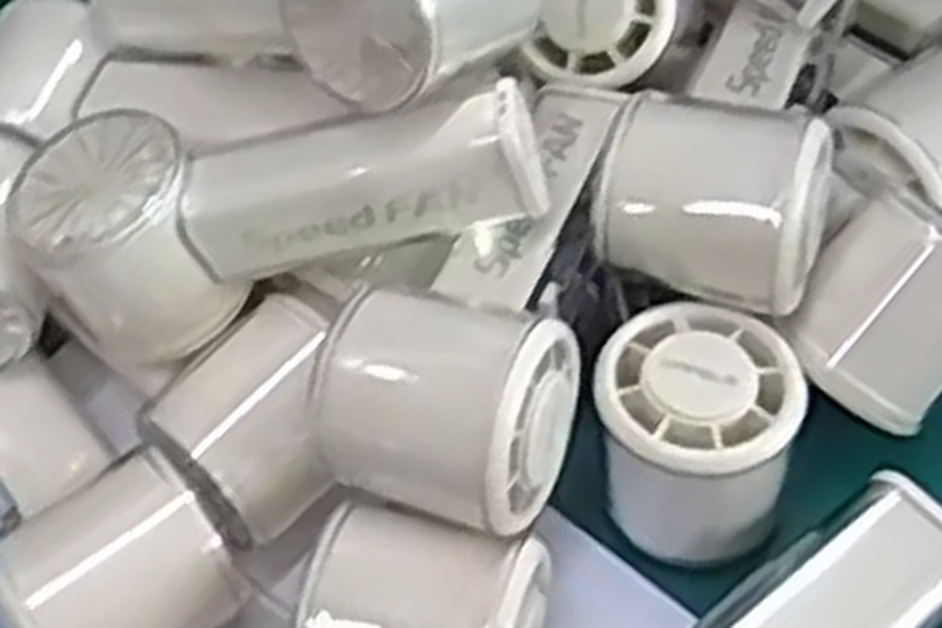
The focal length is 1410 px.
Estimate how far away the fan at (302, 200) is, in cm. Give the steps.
Endpoints: (36, 278), (517, 84)
Actual size ≈ 15.2 cm
Size in the image = √((517 - 36)² + (278 - 84)²) = 519 px
Depth = focal length · actual size / size in the image = 1410 · 15.2 / 519 = 41.3 cm
